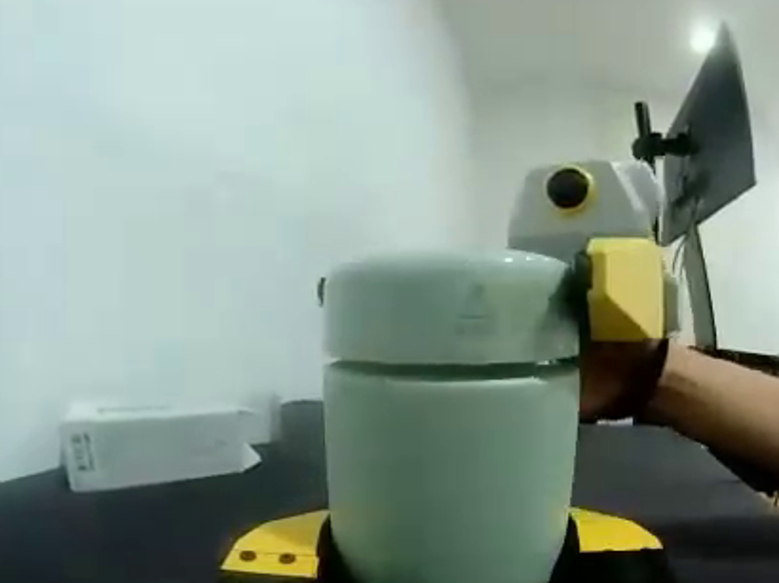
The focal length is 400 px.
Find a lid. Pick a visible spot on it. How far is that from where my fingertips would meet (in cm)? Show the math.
Where the fingertips would meet: pixel (428, 492), depth ≈ 12.4 cm
Lid: pixel (453, 310), depth ≈ 6.8 cm
Ahead = object depth − fingertip depth = 6.8 − 12.4 = -5.6 cm
Right of the fingertips ≈ 0.5 cm
Down from the fingertips ≈ -5.5 cm
Total distance = √(ahead² + right² + down²) = √((-5.6)² + 0.5² + (-5.5)²) = 7.9 cm
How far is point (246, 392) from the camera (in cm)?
58.8
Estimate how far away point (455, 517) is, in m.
0.07
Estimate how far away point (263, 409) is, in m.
0.42
